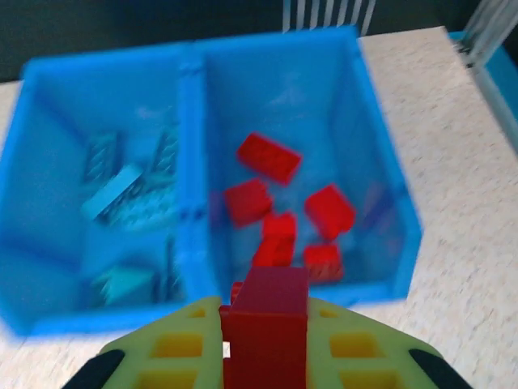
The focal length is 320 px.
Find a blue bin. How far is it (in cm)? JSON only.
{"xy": [381, 175], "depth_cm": 24.2}
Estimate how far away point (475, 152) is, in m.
0.36
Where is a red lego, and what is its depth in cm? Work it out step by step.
Pixel: (267, 321)
Edges: (222, 327), (306, 327)
Apparent size = 306 - 222 = 84 px
Actual size ~ 1.9 cm
Distance = focal length * actual size / apparent size = 320 * 1.9 / 84 = 7.2 cm
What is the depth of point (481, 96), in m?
0.39
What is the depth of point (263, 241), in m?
0.29
